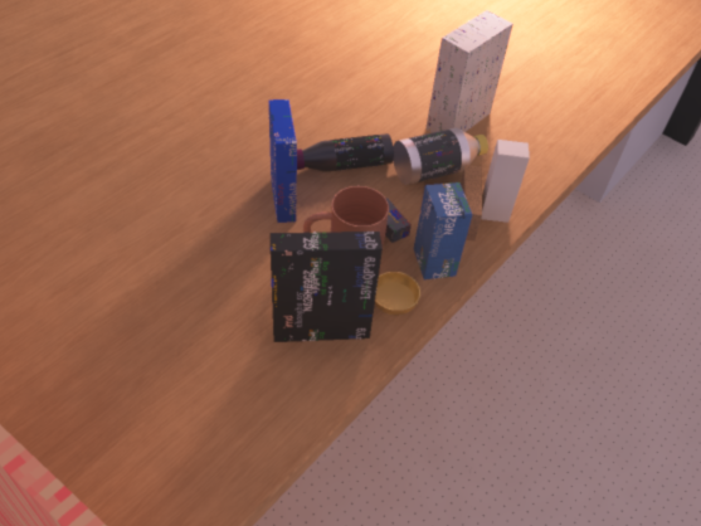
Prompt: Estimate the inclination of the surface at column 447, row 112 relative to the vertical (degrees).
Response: 0

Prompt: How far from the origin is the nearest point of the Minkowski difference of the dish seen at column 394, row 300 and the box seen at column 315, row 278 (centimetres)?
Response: 2.0

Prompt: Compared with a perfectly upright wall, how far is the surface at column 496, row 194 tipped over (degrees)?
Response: 0

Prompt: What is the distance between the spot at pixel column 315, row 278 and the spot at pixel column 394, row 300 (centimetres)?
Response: 17.2

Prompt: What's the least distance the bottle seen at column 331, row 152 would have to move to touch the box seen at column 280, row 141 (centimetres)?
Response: 0.9

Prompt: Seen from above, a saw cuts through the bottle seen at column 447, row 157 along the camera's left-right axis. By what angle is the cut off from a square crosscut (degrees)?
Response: 63

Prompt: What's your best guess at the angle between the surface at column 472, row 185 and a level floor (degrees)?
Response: 1

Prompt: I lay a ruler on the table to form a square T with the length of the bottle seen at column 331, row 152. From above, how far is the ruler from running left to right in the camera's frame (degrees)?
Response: 71

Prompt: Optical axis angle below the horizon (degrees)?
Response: 49

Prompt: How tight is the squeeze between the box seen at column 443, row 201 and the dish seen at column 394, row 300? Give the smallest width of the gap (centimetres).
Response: 2.2

